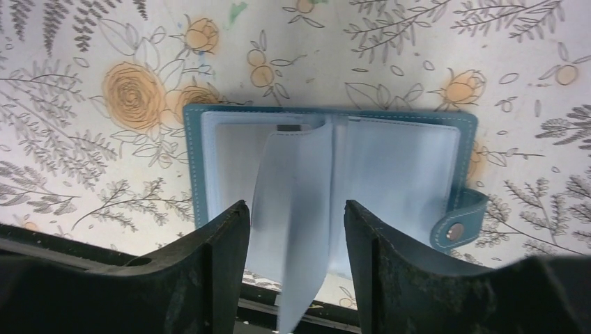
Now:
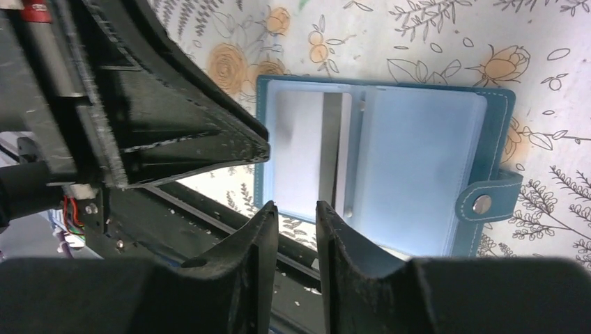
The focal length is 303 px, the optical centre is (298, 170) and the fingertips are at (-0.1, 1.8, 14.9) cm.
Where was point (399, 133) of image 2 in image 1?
[372, 167]
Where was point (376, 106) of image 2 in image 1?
[350, 140]
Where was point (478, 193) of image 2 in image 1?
[451, 222]
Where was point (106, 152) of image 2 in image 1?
out of view
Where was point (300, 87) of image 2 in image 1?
[247, 119]
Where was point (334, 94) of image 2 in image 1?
[291, 125]
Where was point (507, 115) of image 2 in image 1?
[471, 138]
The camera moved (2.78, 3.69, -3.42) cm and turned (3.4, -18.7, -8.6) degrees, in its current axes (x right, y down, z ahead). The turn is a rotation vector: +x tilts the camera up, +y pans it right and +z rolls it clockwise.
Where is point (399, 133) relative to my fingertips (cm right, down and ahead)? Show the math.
In image 1: (372, 167)
Lens distortion: small
With the camera's turn undone = (372, 167) rotated by (-3.4, 18.7, 8.6) degrees = (488, 207)
Disparity in x = 488 − 399 = 89 px
Pixels from centre = 488 − 298 = 190 px
Depth = (focal length × move right − pixels from centre × move ahead) ÷ disparity = (303 × 2.78 − 190 × (-3.42)) ÷ 89 = (842.34 − (-649.8)) ÷ 89 = 1492.14 ÷ 89 = 16.8 cm
Right of the camera = (x − centre x) × depth ÷ focal length = (399 − 298) × 16.8 ÷ 303 = 5.6 cm
Down from the camera = (y − centre y) × depth ÷ focal length = (133 − 170) × 16.8 ÷ 303 = -2.1 cm
Offset = (right, down, depth) − fingertips = (5.6, -2.1, 16.8) − (-0.1, 1.8, 14.9) = (5.7, -3.9, 1.9) cm
Is that point where the fingertips would close? no
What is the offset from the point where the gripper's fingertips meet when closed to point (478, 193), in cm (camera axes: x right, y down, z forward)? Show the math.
In image 1: (451, 222)
Lens distortion: small
With the camera's turn undone = (451, 222) rotated by (-3.4, 18.7, 8.6) degrees = (595, 295)
Disparity in x = 595 − 478 = 117 px
Pixels from centre = 595 − 298 = 297 px
Depth = (focal length × move right − pixels from centre × move ahead) ÷ disparity = (303 × 2.78 − 297 × (-3.42)) ÷ 117 = (842.34 − (-1015.74)) ÷ 117 = 1858.08 ÷ 117 = 15.9 cm
Right of the camera ≈ 9.6 cm
Down from the camera ≈ 1.2 cm
Offset = (right, down, depth) − fingertips = (9.6, 1.2, 15.9) − (-0.1, 1.8, 14.9) = (9.7, -0.6, 1.0) cm
Is that point where the fingertips would close? no
